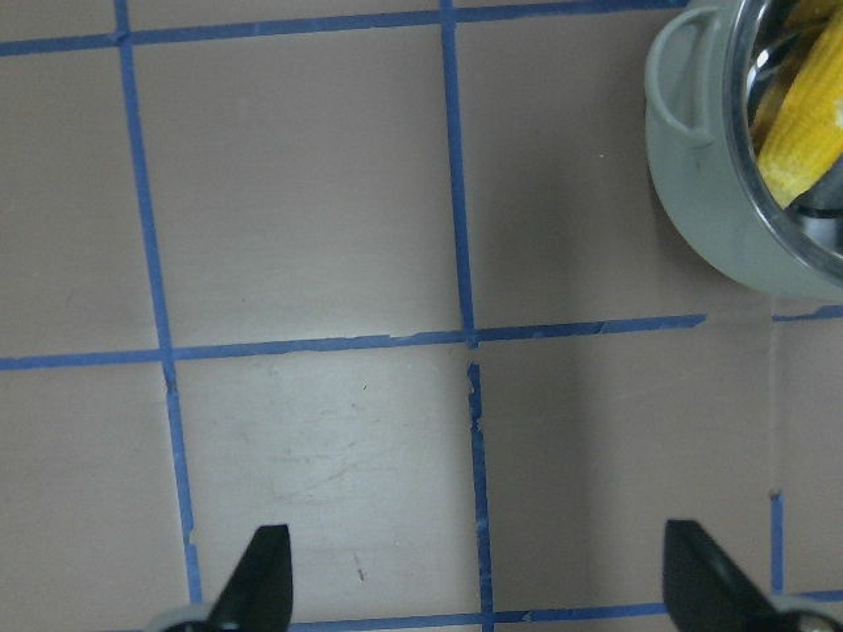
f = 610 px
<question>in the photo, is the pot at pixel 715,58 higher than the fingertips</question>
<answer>yes</answer>
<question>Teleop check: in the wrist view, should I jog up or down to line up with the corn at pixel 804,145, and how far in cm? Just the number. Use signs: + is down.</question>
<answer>-13.9</answer>
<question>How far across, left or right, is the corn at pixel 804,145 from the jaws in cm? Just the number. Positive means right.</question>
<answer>+21.9</answer>
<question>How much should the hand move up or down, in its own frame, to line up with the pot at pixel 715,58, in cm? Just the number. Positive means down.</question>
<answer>-17.7</answer>
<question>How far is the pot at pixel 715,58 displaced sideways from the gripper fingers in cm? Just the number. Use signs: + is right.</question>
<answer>+14.3</answer>
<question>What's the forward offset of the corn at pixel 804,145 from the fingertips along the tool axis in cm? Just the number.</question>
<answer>23.4</answer>
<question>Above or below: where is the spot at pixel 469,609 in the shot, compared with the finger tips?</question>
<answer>below</answer>
